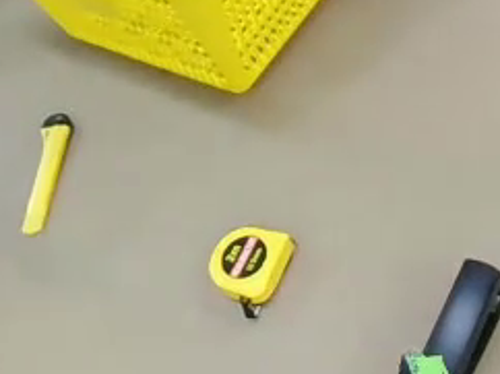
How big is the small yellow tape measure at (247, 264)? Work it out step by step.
Physical size ~ 5.9 cm
Edge pixels: (232, 297), (265, 230)
Size in the image = sqrt((265 - 232)**2 + (297 - 230)**2) = 75 px
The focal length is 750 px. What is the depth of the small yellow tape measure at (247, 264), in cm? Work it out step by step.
Distance = focal length * physical size / size in the image = 750 * 5.9 / 75 = 59.0 cm
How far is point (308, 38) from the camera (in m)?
0.757
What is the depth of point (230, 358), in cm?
59.2
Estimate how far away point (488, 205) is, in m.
0.553
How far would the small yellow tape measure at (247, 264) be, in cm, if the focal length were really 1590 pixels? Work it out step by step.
Distance = focal length * physical size / size in the image = 1590 * 5.9 / 75 = 125.1 cm
